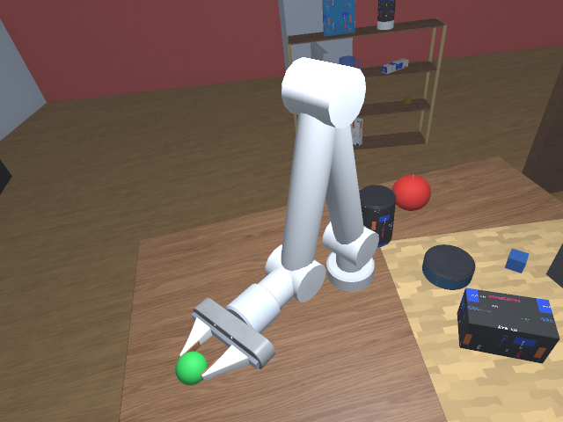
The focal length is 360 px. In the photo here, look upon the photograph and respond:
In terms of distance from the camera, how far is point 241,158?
8.118 feet

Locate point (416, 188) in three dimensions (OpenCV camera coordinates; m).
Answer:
(0.284, -0.047, 0.764)

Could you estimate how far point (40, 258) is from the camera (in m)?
1.931

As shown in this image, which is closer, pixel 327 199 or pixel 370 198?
pixel 327 199

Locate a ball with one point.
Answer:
(191, 367)

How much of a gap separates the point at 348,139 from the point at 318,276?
0.739ft

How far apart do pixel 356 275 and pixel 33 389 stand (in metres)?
1.406

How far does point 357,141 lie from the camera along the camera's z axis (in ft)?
7.854

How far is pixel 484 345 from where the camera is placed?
54.1 centimetres

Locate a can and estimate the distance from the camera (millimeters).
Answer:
[448, 266], 640 millimeters

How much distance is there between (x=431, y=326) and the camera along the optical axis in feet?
1.953

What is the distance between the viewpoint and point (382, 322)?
0.613m

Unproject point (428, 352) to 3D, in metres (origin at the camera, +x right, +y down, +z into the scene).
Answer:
(0.228, 0.220, 0.563)

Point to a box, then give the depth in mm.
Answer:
[507, 325], 509 mm

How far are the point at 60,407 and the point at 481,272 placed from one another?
4.770 feet

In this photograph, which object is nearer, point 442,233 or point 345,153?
point 345,153

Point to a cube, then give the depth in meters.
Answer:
[516, 260], 0.643 meters

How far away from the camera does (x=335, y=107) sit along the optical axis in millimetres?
396

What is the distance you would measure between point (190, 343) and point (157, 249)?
0.373 meters

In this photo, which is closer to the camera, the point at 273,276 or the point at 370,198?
the point at 273,276

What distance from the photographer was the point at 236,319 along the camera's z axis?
0.499 metres
